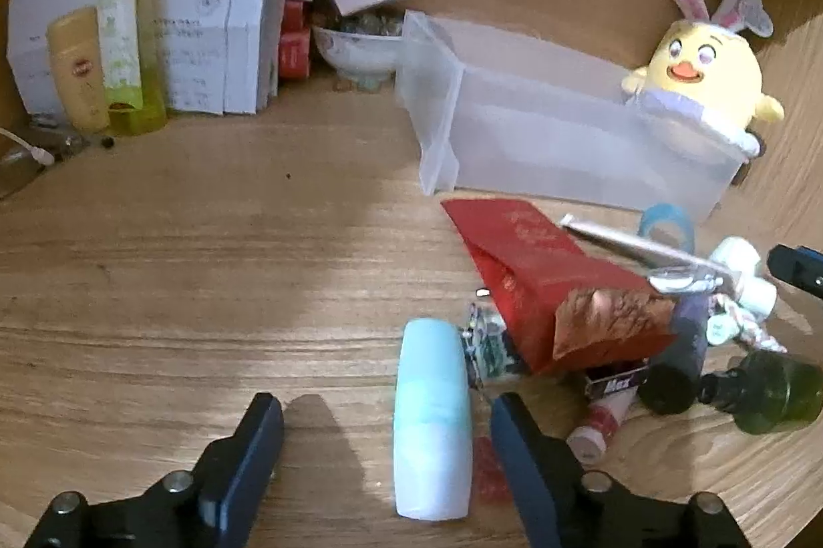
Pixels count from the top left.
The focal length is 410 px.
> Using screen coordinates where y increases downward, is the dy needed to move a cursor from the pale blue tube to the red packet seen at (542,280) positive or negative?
Negative.
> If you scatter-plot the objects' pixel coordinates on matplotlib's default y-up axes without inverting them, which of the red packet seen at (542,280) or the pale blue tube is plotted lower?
The red packet.
